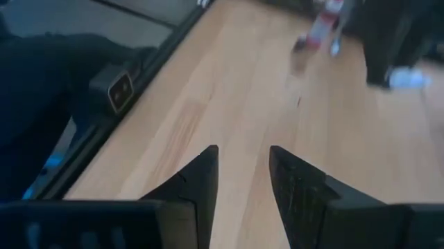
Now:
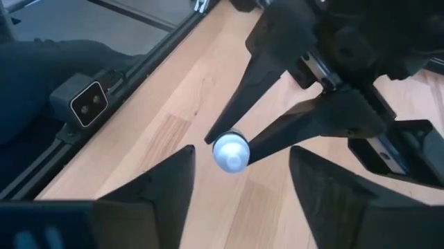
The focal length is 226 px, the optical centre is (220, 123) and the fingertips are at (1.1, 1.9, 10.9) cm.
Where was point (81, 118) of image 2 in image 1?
[114, 104]
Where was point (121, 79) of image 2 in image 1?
[139, 71]
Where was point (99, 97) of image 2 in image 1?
[127, 86]
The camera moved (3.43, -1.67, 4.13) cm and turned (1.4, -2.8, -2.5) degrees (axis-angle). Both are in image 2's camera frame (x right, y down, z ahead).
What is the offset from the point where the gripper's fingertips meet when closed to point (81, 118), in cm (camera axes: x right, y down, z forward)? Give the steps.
Same point in image 1: (114, 104)
Lens distortion: small
Without the rotation = (114, 104) rotated by (-1.4, 2.8, 2.5) degrees = (128, 106)
Disparity in x = 128 - 81 = 47 px
Pixels from centre = 128 - 220 = -92 px
Depth = (focal length * move right - pixels from centre * move ahead) / disparity = (226 * 3.43 - (-92) * 4.13) / 47 = (775.18 - (-379.96)) / 47 = 1155.14 / 47 = 24.6 cm
Right of the camera ≈ -15.3 cm
Down from the camera ≈ -0.6 cm
From the fingertips = (right, down, depth) - fingertips = (-15.3, -0.6, 24.6) - (1.1, 1.9, 10.9) = (-16.4, -2.5, 13.7) cm
Between the fingers? no
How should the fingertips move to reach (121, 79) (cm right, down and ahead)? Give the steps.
Same point in image 1: (139, 71)
Lens distortion: small
Without the rotation = (139, 71) rotated by (-1.4, 2.8, 2.5) degrees = (154, 74)
Disparity in x = 154 - 121 = 33 px
Pixels from centre = 154 - 220 = -66 px
Depth = (focal length * move right - pixels from centre * move ahead) / disparity = (226 * 3.43 - (-66) * 4.13) / 33 = (775.18 - (-272.58)) / 33 = 1047.76 / 33 = 31.8 cm
Right of the camera = (x - centre x) * depth / focal length = (121 - 220) * 31.8 / 226 = -13.9 cm
Down from the camera = (y - centre y) * depth / focal length = (79 - 123) * 31.8 / 226 = -6.2 cm
From the fingertips = (right, down, depth) - fingertips = (-13.9, -6.2, 31.8) - (1.1, 1.9, 10.9) = (-15.0, -8.1, 20.9) cm
Between the fingers? no
